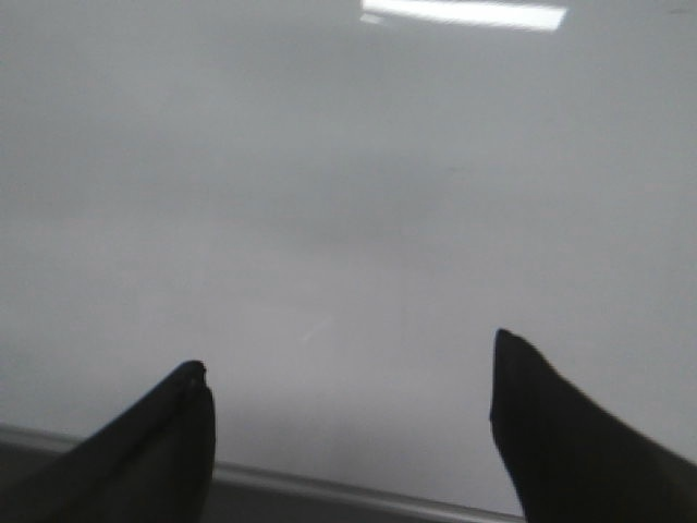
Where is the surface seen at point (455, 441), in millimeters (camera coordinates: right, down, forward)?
(66, 115, 321)

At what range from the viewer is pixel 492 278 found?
0.990ft

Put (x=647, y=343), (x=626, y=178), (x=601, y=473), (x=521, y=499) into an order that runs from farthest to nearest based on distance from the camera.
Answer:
1. (x=647, y=343)
2. (x=626, y=178)
3. (x=521, y=499)
4. (x=601, y=473)

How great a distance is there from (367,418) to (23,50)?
0.932 ft

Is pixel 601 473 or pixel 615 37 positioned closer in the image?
pixel 601 473

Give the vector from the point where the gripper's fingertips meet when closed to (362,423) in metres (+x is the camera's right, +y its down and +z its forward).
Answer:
(0.007, 0.075, 0.213)

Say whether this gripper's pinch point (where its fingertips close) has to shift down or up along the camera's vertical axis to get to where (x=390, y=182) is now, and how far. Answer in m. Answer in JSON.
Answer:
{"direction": "up", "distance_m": 0.068}

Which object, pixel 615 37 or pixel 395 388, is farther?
pixel 395 388

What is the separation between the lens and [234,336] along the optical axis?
32.8cm

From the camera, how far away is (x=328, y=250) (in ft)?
1.02

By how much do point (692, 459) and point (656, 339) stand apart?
6.8 cm

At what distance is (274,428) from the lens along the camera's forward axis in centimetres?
33.6

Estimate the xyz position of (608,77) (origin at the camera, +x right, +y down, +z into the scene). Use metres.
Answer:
(0.127, -0.083, 0.261)

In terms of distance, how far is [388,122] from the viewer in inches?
11.03

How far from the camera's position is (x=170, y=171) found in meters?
0.31

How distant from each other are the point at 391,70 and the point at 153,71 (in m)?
0.13

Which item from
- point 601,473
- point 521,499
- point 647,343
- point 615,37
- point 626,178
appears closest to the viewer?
point 601,473

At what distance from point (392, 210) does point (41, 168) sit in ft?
0.68

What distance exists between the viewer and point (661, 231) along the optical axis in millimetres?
282

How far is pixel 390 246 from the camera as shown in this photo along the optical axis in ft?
1.00

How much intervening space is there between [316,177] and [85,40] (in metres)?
0.14

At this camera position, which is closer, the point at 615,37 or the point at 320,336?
the point at 615,37

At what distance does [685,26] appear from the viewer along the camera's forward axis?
9.94 inches

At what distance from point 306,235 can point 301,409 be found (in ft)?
0.36

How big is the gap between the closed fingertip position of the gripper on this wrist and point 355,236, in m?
0.19

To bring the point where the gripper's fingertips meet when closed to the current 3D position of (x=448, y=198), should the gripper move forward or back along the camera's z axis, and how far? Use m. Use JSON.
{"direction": "forward", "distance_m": 0.173}

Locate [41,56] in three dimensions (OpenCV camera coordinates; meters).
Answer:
(-0.163, -0.104, 0.291)
